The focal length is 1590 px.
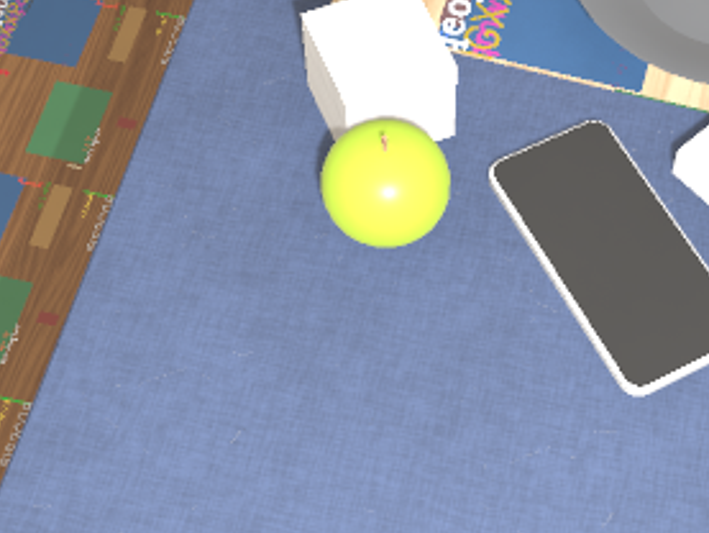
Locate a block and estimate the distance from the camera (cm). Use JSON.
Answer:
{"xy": [380, 62], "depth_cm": 76.4}

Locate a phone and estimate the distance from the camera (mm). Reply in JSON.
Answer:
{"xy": [618, 257], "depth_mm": 762}

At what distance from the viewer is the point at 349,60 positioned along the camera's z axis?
2.509 ft

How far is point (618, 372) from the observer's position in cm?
73.2

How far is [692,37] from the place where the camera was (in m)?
0.83

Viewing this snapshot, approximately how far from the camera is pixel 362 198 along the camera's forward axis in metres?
0.74

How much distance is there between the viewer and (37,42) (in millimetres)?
1960

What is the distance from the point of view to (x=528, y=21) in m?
0.84

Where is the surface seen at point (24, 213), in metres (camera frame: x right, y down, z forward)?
(-0.371, -0.059, 1.838)

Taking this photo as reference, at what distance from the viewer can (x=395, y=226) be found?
74.2 cm

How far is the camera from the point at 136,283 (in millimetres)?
773
